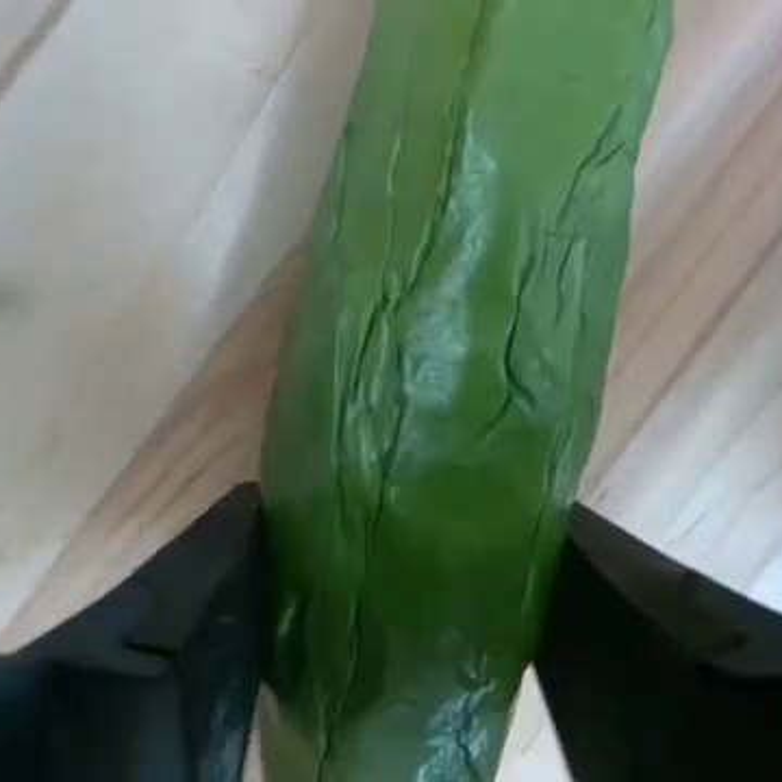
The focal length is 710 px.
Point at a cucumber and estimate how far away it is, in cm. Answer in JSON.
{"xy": [455, 413], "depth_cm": 8.0}
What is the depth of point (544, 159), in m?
0.078
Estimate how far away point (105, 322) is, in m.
0.108
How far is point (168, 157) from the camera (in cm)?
10.5
